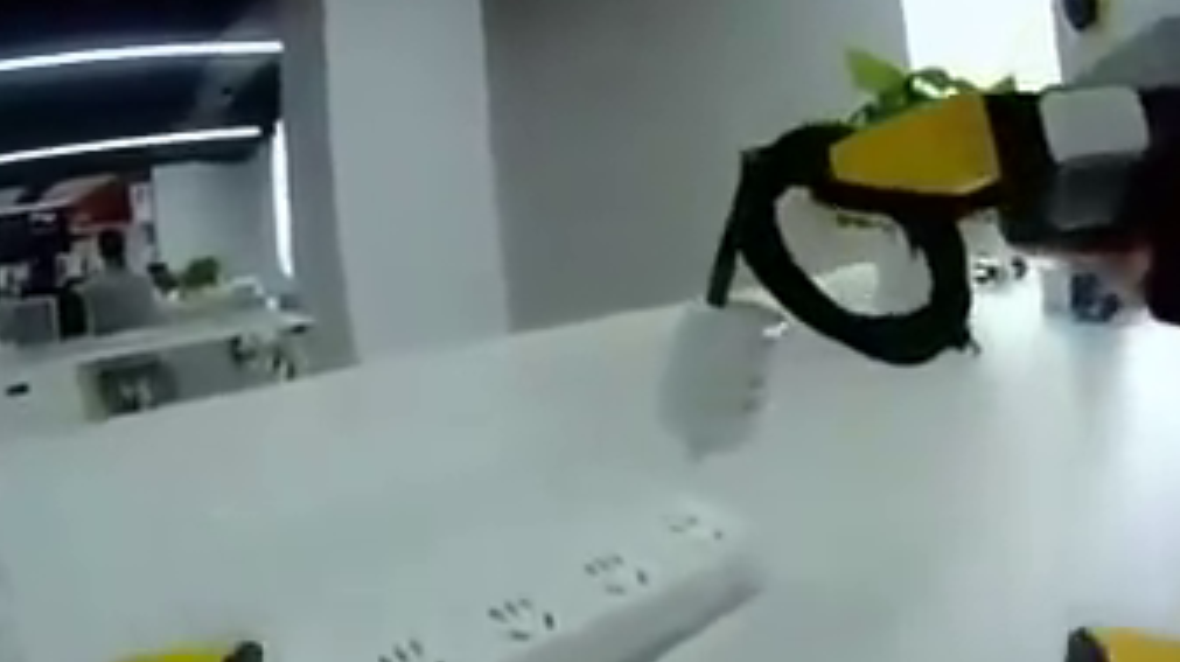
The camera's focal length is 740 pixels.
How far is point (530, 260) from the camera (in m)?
3.98
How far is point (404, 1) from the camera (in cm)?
285.2
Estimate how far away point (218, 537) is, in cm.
39.7
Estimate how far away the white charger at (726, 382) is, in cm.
26.1
